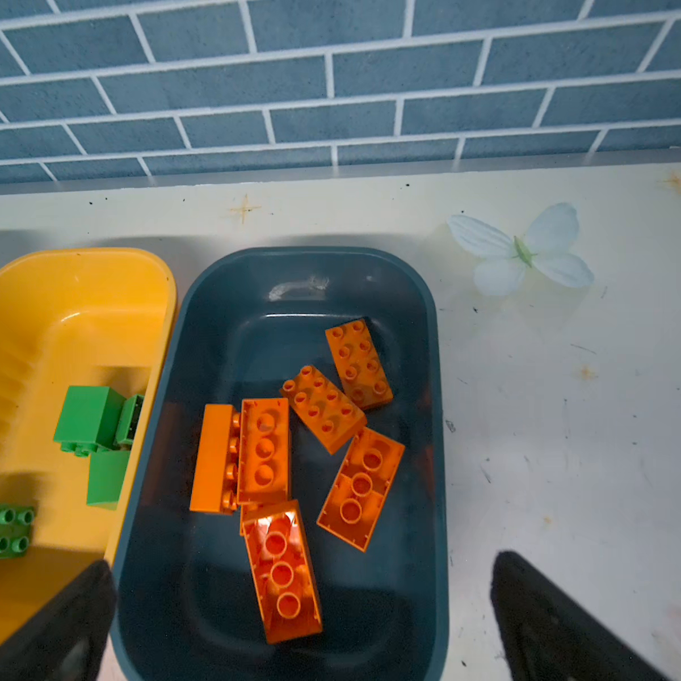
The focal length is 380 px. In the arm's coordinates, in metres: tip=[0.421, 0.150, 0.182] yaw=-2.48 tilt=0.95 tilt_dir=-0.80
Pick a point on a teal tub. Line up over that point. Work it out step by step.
Teal tub: at (433, 413)
Where the gripper would land: (337, 571)
Offset right in the image ≈ 0.059 m
Offset up in the image ≈ 0.071 m
Image right, in the arm's axes = (cos(yaw), sin(yaw)) = (cos(-2.48), sin(-2.48)) = (-0.789, -0.614)
Image up, in the arm's axes = (-sin(yaw), cos(yaw)) = (0.614, -0.789)
Move = offset right × image right + offset up × image up = 0.059 × (-0.789, -0.614) + 0.071 × (0.614, -0.789) = (-0.003, -0.092) m
Target = tip + move = (0.421, 0.150) + (-0.003, -0.092) = (0.418, 0.058) m
Distance to move = √((-0.003)² + (-0.092)²) = 0.092 m
Lined up already (within 0.02 m)? 0.092 ≥ 0.02, so no
